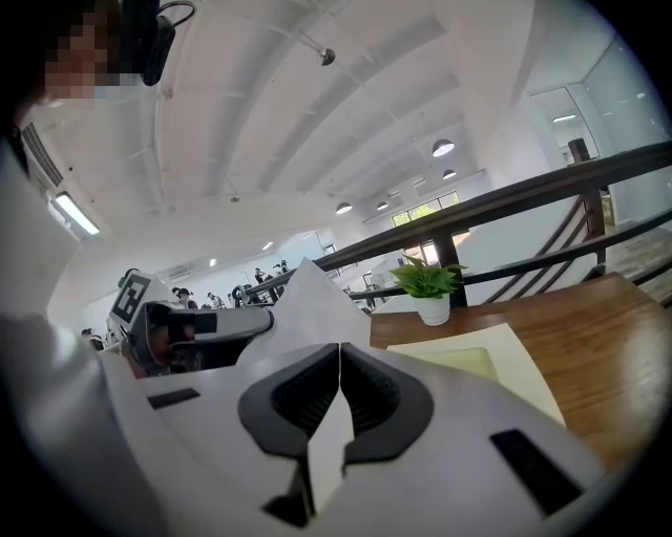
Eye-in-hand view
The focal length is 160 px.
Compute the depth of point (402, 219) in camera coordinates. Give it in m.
5.76 m.

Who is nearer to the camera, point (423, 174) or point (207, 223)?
Point (207, 223).

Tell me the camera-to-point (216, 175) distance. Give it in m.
2.58 m.

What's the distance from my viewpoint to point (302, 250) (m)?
5.03 m.

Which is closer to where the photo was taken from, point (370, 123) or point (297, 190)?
Point (370, 123).

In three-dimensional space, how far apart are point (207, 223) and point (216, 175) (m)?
1.15 m.

